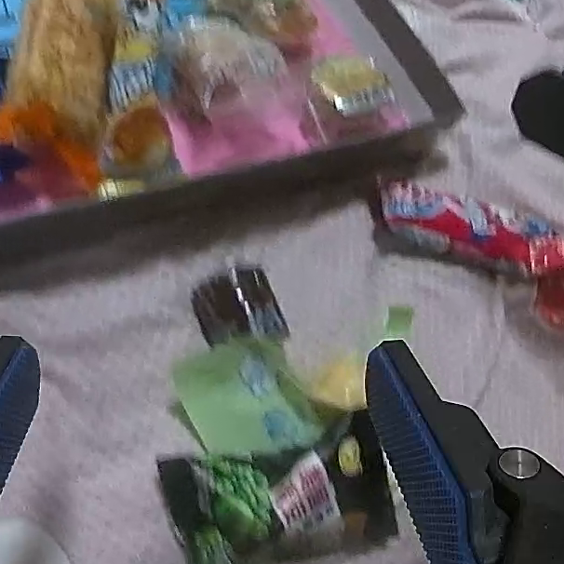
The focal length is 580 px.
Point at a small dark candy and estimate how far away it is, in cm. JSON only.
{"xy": [239, 301], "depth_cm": 19.6}
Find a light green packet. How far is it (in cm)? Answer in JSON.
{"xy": [248, 394], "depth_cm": 18.2}
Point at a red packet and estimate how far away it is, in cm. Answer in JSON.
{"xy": [463, 226], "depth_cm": 23.6}
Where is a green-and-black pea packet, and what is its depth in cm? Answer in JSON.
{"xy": [276, 505], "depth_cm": 15.3}
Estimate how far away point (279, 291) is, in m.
0.221
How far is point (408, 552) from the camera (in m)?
0.175
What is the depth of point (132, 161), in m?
0.210
